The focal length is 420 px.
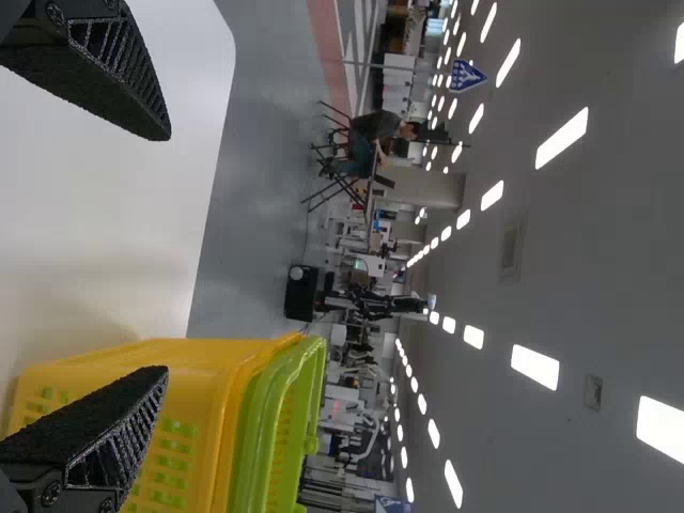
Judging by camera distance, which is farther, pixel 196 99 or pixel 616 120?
pixel 616 120

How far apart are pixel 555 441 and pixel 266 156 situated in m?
3.493

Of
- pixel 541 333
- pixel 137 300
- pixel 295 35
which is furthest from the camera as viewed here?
pixel 541 333

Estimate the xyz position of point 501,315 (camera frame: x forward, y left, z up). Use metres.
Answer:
(5.568, -2.135, -0.843)

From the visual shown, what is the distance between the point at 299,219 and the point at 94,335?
14.217 feet

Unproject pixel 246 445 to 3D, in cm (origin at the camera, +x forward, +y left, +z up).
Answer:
(28.3, 6.4, -13.1)

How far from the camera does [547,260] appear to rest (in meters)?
4.413

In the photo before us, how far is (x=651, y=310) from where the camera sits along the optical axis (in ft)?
8.795

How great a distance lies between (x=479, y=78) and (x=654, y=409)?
4499 mm

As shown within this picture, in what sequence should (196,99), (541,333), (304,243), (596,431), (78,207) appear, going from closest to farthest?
(78,207)
(196,99)
(596,431)
(541,333)
(304,243)

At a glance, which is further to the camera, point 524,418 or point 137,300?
point 524,418

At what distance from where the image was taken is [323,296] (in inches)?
186.69

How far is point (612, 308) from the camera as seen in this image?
3099mm

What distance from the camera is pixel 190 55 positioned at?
543mm

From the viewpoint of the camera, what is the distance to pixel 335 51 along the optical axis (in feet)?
17.997

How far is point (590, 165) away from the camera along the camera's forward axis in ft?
12.373

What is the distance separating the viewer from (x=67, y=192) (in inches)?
14.52

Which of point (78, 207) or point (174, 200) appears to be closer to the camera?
point (78, 207)

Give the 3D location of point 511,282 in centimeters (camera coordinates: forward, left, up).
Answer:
(539.1, -219.1, -38.9)

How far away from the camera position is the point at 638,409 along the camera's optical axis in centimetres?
265.5

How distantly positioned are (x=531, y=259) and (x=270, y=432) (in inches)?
200.26

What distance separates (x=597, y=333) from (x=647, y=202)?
3.486ft

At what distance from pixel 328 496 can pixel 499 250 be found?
16.581 feet
